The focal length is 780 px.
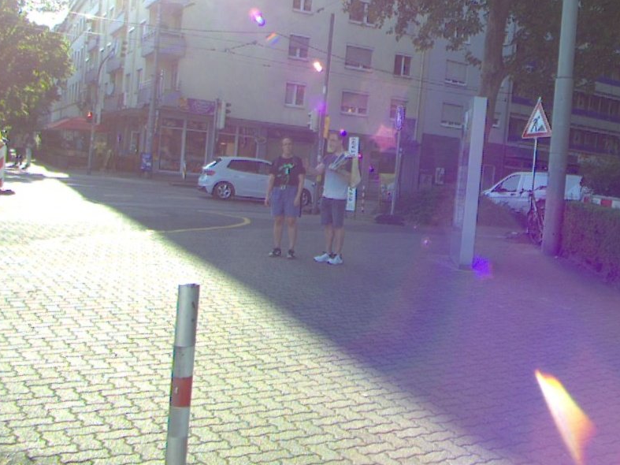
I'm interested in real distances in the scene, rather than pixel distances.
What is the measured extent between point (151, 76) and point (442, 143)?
1877cm

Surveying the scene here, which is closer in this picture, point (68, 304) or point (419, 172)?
point (68, 304)

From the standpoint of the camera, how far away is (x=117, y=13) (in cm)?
5871

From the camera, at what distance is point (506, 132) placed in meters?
54.0

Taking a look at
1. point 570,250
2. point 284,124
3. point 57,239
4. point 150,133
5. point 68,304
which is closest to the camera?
point 68,304

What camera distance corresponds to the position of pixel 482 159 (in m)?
10.8

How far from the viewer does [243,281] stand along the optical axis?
8.77 metres

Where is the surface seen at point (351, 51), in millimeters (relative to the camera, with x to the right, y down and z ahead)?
(2671, -10755, 47726)

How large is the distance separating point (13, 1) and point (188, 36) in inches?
361

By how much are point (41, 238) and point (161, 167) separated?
110 feet

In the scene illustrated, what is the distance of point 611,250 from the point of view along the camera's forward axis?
10161mm

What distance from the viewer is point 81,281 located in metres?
8.12

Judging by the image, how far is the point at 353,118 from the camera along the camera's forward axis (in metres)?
48.2

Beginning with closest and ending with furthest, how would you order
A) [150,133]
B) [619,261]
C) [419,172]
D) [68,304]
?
[68,304] < [619,261] < [150,133] < [419,172]

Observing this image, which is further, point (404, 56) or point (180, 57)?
point (404, 56)

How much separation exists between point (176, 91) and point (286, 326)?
3903 cm

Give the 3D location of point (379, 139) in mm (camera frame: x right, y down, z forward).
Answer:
(4332, -5478, 47451)

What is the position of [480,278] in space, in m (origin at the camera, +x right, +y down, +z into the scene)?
(2.32, 0.60, 10.32)

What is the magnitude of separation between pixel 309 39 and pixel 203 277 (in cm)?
3950

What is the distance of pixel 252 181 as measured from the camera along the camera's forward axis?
25.8 meters

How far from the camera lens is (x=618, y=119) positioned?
60.5 metres

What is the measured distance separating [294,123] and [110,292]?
130 feet

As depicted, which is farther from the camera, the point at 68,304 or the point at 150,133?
the point at 150,133
